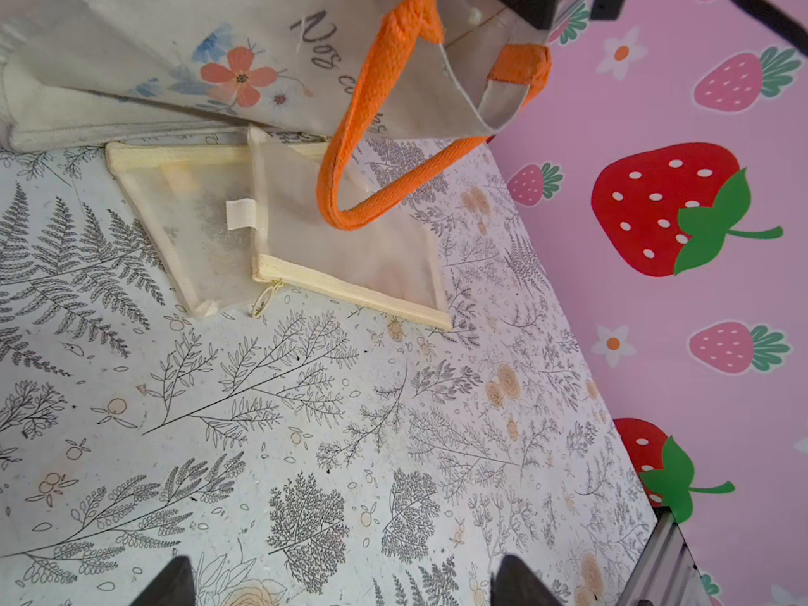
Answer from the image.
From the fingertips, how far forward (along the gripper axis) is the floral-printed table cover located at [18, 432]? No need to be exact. ~9cm
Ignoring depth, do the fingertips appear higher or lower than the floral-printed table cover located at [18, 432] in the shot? lower
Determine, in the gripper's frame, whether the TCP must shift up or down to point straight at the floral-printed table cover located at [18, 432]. down
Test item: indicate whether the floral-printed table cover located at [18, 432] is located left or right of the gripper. left
